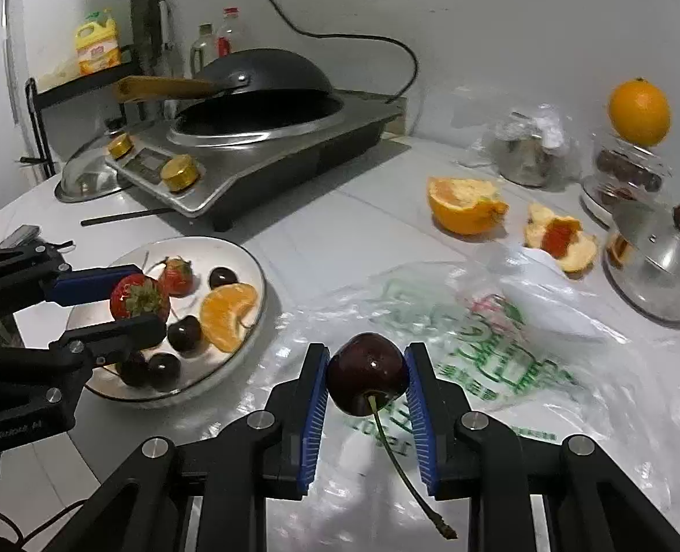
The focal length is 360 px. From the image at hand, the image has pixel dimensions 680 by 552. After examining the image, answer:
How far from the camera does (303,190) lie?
1.548 feet

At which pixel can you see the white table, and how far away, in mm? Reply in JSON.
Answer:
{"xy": [313, 228], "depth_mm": 399}

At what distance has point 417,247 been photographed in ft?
1.20

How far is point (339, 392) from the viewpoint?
11.0 centimetres

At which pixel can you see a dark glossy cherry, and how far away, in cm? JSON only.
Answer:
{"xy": [369, 373], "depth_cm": 10.5}

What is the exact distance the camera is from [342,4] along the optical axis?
563 millimetres

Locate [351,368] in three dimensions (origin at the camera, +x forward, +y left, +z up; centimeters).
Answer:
(10.8, -0.3, -2.9)

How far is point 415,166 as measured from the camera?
535 mm

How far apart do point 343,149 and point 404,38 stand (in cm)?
28.8

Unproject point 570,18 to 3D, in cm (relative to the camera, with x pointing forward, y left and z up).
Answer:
(36.1, -35.8, 40.8)

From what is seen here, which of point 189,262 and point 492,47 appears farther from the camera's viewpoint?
point 492,47

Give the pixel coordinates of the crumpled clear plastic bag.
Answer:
[544,362]

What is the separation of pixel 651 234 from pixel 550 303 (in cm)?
19.4

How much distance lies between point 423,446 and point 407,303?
173mm

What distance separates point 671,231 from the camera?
0.25 meters

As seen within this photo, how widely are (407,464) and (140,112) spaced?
121.4 cm

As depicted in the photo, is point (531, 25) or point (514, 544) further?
point (531, 25)

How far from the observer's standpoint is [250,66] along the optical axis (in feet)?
1.57

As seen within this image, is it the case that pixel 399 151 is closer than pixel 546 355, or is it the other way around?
pixel 546 355

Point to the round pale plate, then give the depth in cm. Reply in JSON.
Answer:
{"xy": [248, 268], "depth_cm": 29.7}

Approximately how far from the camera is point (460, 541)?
152 millimetres
